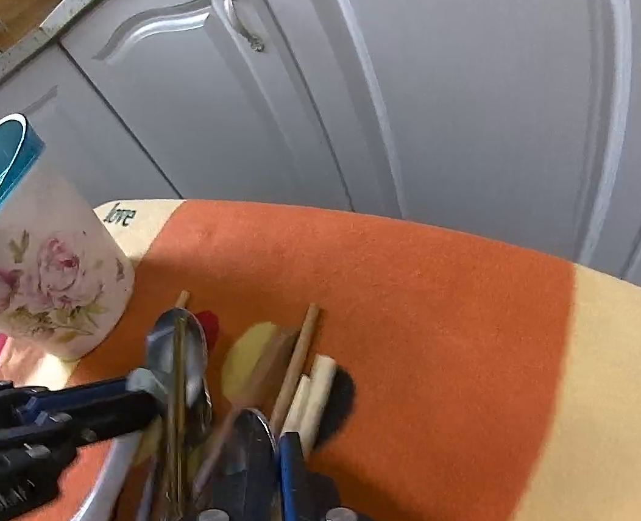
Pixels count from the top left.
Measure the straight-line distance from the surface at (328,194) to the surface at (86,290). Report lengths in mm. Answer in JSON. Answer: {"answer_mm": 481}
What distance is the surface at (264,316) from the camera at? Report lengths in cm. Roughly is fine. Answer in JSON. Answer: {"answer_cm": 18}
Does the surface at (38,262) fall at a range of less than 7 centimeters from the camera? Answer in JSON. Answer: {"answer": false}
